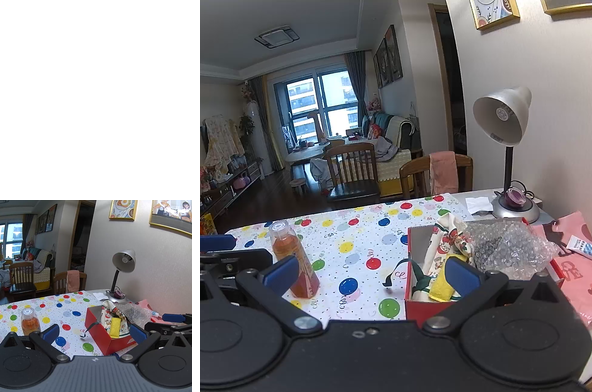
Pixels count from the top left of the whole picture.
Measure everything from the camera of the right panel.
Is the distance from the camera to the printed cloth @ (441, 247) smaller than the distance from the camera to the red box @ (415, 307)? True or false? false
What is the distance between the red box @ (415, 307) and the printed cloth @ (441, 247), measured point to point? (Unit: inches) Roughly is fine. approx 6 in
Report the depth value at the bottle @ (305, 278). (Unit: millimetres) That's 440 mm.
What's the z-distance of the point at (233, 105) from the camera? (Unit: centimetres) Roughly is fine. I'd estimate 355 cm.
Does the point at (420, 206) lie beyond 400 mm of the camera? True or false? true
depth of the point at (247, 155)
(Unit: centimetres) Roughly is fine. 391 cm from the camera.
